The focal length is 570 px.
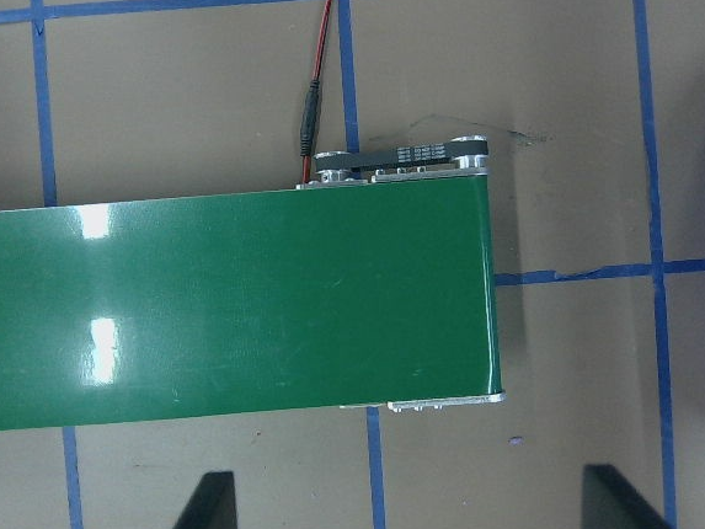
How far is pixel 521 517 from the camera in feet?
1.50

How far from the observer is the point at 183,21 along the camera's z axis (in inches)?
17.72

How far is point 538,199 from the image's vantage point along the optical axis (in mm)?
451

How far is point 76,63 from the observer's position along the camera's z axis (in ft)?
1.48

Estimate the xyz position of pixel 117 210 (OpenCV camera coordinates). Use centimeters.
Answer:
(-15.9, -3.6, 38.9)

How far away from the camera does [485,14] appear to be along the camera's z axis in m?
0.45

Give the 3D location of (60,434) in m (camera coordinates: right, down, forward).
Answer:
(-0.234, 0.137, 0.460)

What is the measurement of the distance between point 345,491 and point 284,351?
0.485 ft

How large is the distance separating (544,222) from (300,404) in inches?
9.34

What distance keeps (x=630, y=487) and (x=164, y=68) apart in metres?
0.44

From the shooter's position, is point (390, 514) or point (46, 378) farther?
point (390, 514)

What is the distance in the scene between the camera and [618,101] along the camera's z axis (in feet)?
1.47

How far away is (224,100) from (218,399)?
0.23 m

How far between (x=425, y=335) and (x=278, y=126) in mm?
202

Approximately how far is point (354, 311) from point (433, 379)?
0.234 feet

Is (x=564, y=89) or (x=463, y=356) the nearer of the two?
(x=463, y=356)

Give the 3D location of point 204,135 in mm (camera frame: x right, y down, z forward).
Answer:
(-116, -102, 452)

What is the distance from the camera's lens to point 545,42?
44.7cm

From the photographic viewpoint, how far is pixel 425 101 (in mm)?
449

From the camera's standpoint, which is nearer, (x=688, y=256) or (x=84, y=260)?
(x=84, y=260)

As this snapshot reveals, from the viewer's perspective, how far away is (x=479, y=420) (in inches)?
17.96
